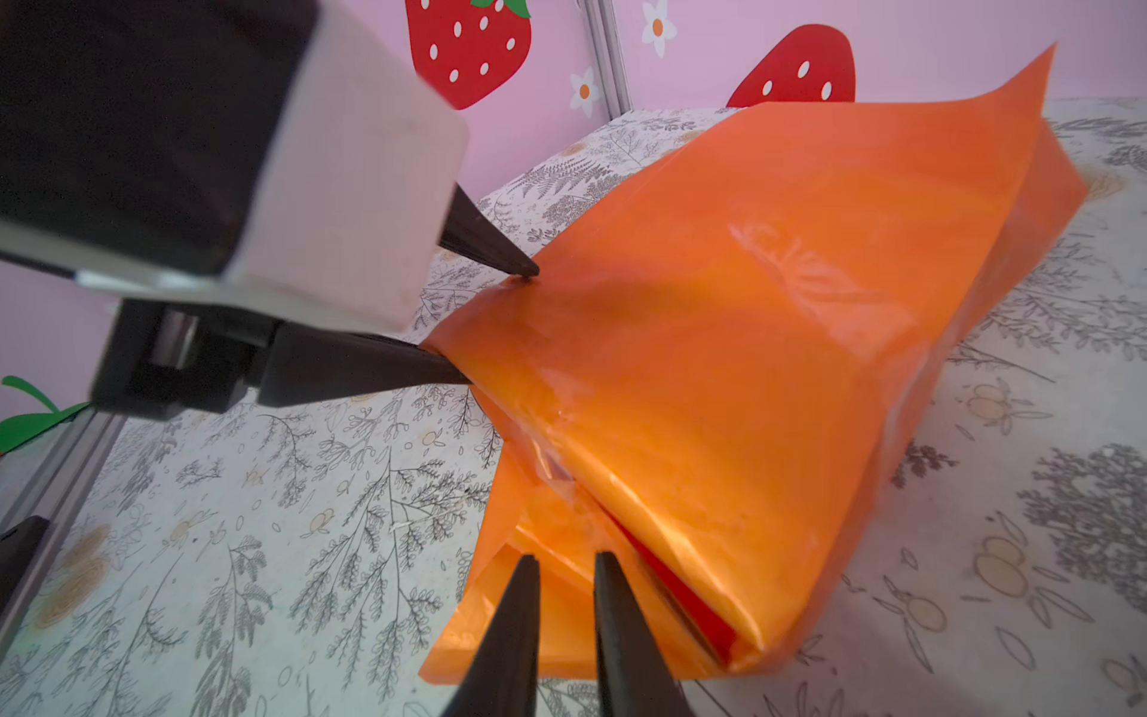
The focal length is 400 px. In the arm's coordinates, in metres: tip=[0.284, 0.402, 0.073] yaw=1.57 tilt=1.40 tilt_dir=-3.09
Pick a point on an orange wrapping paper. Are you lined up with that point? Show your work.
Orange wrapping paper: at (707, 371)
Spot straight below the gripper: (569, 580)
Gap right in the image ~ 0.043 m
Gap up in the image ~ 0.034 m
Image right, in the arm's axes = (cos(yaw), sin(yaw)) = (cos(1.57), sin(1.57)) = (0.001, 1.000)
Image up, in the arm's axes = (-sin(yaw), cos(yaw)) = (-1.000, 0.001)
Move = gap right * image right + gap up * image up = 0.043 * (0.001, 1.000) + 0.034 * (-1.000, 0.001) = (-0.034, 0.043) m
Target = tip + move = (0.284, 0.402) + (-0.034, 0.043) = (0.250, 0.445) m
Length of the move = sqrt((-0.034)**2 + 0.043**2) = 0.055 m
Lined up (within 0.02 m)? 0.055 >= 0.02, so no
